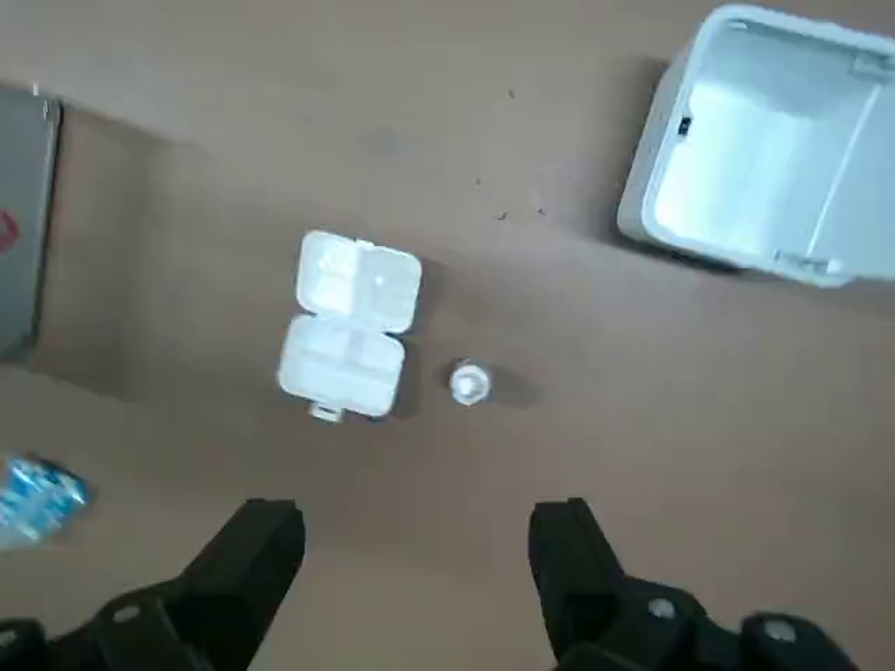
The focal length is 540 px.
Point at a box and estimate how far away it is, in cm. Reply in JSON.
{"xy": [351, 327], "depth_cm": 50.0}
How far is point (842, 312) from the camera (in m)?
0.47
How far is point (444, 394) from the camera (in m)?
0.52
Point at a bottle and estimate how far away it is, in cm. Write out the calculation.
Position in the image: (469, 380)
Endpoints: (452, 372), (486, 397)
Size in pixels = √((486 − 452)² + (397 − 372)²) = 42 px
True size ≈ 3.6 cm
Depth = focal length × true size ÷ size in pixels = 540 × 3.6 ÷ 42 = 46.3 cm
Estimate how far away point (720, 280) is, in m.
0.47
